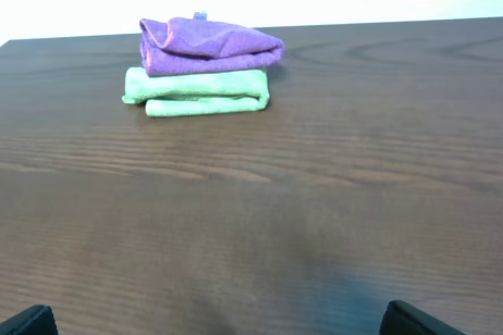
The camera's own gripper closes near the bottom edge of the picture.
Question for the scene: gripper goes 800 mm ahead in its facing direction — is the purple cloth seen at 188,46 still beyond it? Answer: no
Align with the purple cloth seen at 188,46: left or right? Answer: left
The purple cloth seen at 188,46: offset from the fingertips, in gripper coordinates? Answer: left: 24 mm, up: 50 mm, forward: 326 mm
